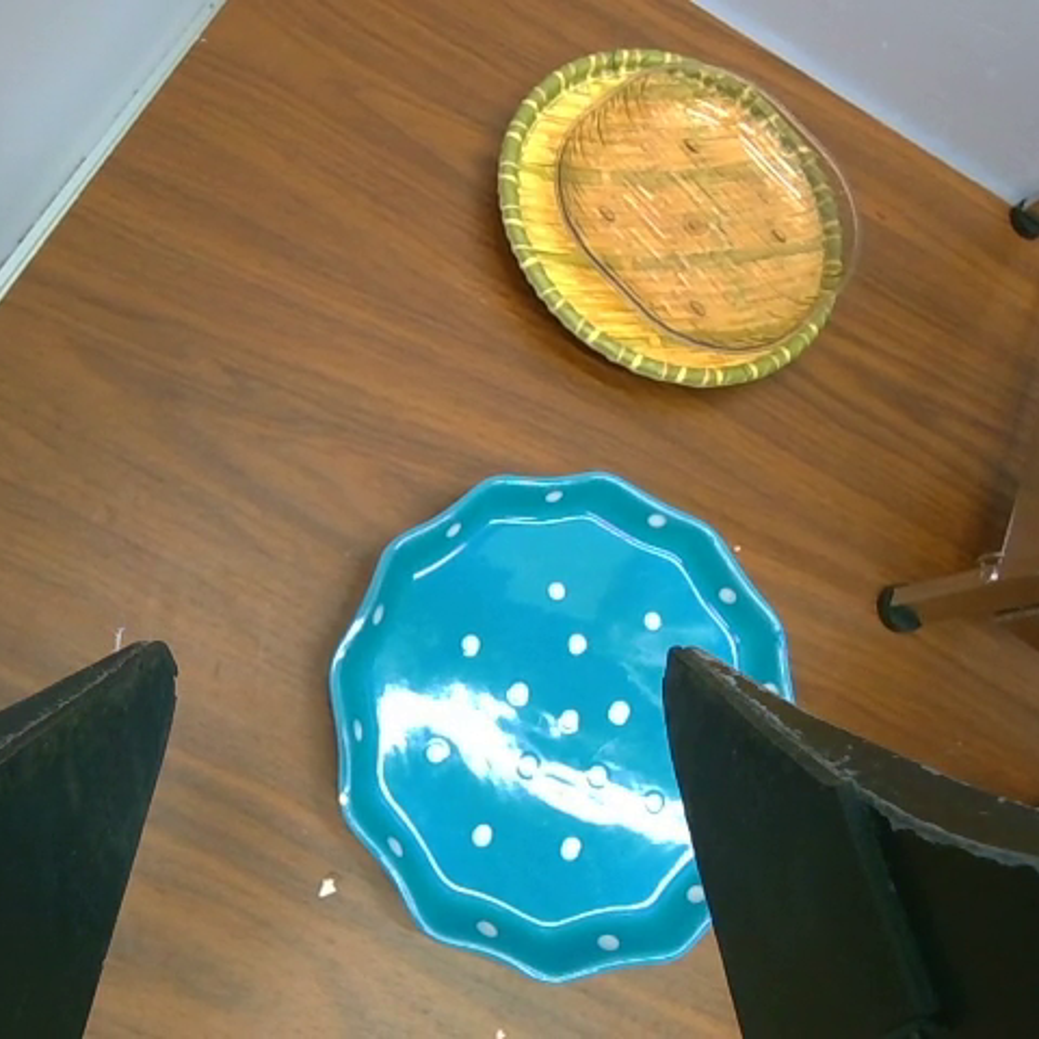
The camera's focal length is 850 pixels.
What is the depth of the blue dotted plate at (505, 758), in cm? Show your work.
Actual size ≈ 19.1 cm
Edge pixels: (464, 946), (631, 486)
Size in the image = √((631 − 464)² + (946 − 486)²) = 489 px
Depth = focal length × actual size / size in the image = 850 × 19.1 / 489 = 33.2 cm
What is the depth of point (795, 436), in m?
0.41
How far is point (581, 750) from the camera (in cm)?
34.3
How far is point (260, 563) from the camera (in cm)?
33.9
